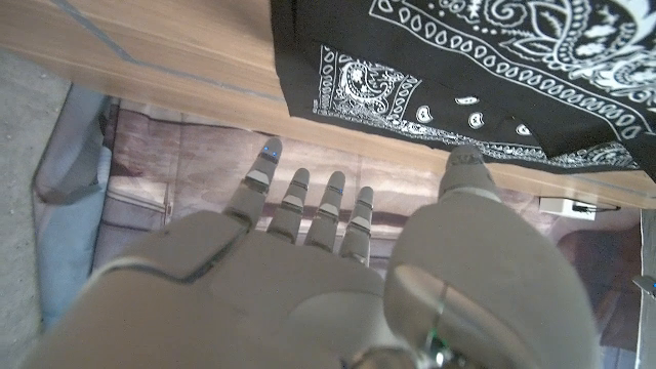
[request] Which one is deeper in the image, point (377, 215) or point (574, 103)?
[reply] Point (377, 215) sits farther back.
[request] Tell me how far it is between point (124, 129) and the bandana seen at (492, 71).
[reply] Approximately 69.1 cm.
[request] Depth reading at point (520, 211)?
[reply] Point (520, 211) sits about 75.5 cm away.
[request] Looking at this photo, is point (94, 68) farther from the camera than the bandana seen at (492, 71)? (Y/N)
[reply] Y
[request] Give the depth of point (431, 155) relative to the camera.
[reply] 50.5 cm from the camera.
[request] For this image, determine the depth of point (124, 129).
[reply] Maybe 51.9 cm.
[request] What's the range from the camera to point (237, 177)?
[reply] Close to 58.2 cm.
